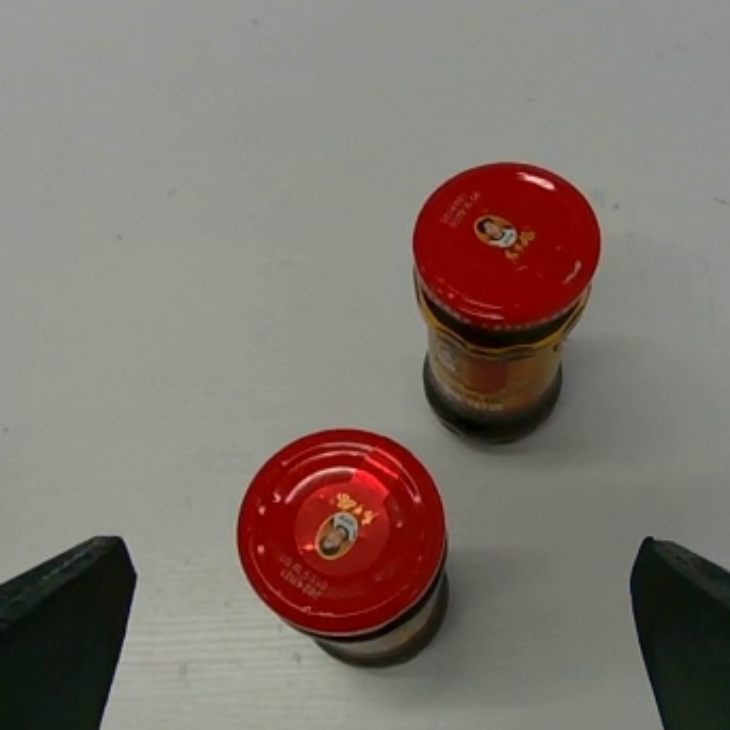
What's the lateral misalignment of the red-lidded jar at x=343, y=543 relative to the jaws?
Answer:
1 cm left
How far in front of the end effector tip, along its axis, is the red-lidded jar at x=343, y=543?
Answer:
6 cm
